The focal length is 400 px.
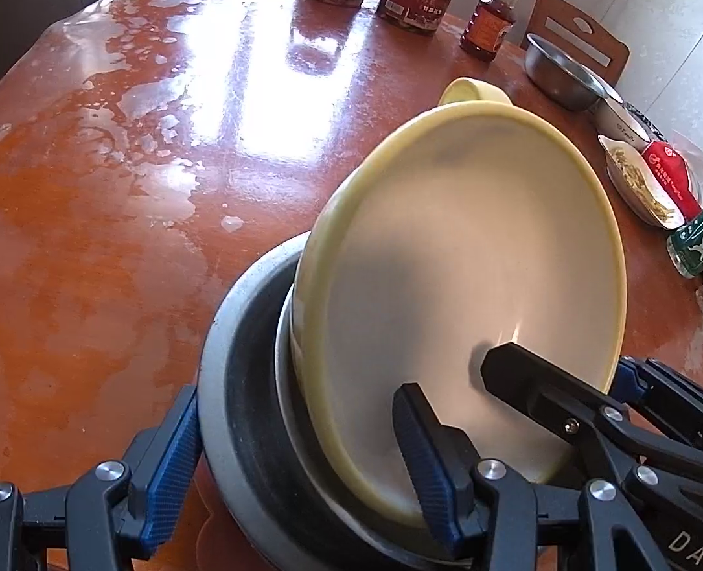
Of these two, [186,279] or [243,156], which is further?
[243,156]

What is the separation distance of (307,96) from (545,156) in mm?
257

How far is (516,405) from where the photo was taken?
120mm

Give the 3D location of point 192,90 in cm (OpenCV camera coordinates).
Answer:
(-12.2, -15.7, 27.1)

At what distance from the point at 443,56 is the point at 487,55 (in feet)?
0.328

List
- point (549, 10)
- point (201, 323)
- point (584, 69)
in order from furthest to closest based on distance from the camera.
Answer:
point (549, 10) → point (584, 69) → point (201, 323)

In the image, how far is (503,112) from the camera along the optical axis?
3.51 inches

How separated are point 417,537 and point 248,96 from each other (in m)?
0.310

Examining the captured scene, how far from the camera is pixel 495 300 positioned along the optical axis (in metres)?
0.134

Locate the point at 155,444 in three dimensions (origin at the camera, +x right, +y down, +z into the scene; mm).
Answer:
(-46, 38, 81)

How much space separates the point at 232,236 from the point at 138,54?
231mm

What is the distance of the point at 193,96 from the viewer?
26.7 centimetres

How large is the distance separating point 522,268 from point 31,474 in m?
0.217

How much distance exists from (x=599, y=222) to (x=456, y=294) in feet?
0.182

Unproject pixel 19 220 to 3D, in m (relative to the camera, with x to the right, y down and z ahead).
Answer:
(-0.192, -0.039, 0.170)

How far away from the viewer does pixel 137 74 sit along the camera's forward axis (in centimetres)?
26.3

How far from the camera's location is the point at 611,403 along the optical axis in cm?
9.7

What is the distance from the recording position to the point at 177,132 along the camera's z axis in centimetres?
24.2

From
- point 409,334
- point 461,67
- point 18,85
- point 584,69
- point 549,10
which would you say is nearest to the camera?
point 409,334

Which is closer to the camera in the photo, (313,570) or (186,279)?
(313,570)

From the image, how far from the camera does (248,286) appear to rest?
123mm

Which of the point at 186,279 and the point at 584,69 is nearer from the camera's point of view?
the point at 186,279

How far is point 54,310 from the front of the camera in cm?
15.7
